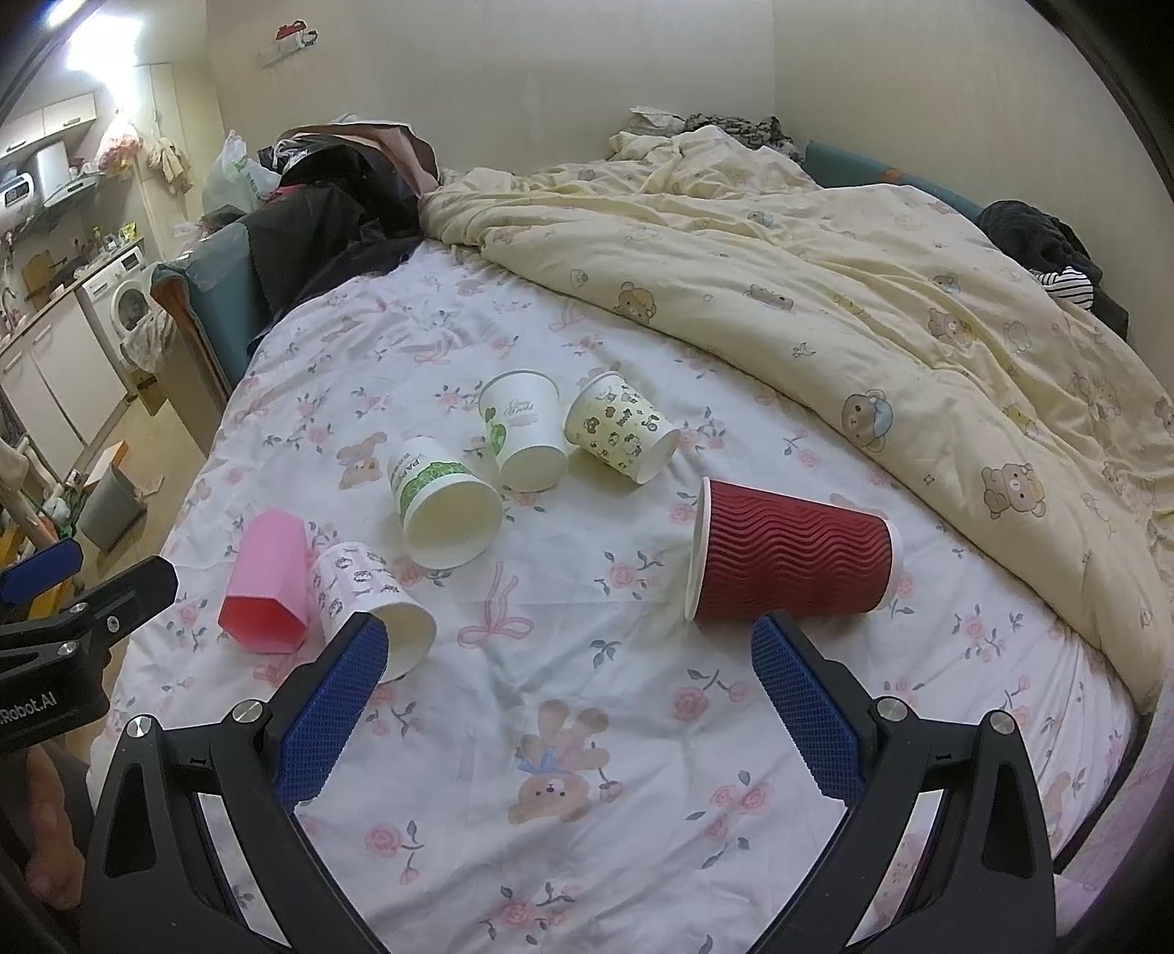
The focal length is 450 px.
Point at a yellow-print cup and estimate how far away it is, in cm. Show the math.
Pixel: (613, 422)
Edges: (577, 397), (671, 455)
Size in pixels = sqrt((671 - 577)^2 + (455 - 397)^2) = 110 px
True size: about 8.6 cm
Depth = focal length * true size / size in pixels = 450 * 8.6 / 110 = 35.2 cm
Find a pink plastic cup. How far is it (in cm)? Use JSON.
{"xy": [266, 601], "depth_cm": 23.2}
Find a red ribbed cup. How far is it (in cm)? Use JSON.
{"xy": [764, 551], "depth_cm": 22.1}
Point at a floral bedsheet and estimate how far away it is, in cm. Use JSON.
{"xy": [585, 773], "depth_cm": 20.9}
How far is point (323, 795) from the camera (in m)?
0.19
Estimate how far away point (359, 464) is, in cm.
38.8
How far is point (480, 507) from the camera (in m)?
0.30
